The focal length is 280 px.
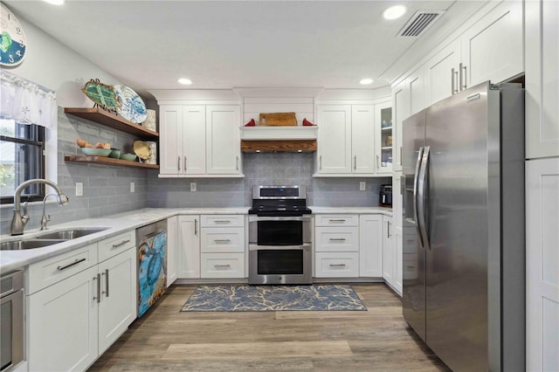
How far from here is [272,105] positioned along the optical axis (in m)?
3.58

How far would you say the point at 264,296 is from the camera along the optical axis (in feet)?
9.91

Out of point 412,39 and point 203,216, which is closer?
point 412,39

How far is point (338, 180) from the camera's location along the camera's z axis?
3910mm

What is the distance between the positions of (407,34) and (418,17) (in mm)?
248

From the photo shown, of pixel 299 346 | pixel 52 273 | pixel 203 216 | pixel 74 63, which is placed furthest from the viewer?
pixel 203 216

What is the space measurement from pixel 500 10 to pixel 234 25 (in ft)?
5.56

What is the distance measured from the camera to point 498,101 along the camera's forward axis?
1.40m

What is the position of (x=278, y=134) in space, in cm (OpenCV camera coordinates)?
(-2, -65, 349)

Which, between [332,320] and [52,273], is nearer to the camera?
[52,273]

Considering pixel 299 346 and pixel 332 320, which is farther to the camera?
pixel 332 320

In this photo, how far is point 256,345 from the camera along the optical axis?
2.12 m

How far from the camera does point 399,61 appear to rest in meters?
2.69

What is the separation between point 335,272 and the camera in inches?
133

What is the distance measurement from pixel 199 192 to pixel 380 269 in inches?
102

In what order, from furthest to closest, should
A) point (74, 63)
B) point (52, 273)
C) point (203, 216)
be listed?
point (203, 216) → point (74, 63) → point (52, 273)

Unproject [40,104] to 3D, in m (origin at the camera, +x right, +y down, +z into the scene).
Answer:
(-1.78, -0.61, 2.06)

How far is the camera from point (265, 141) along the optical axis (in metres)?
3.57

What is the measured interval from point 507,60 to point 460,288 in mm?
1300

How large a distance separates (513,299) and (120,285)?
248 cm

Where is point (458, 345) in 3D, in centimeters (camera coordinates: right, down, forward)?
(104, 93, 161)

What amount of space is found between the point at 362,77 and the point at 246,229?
7.33 ft

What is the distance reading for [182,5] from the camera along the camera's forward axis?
186cm
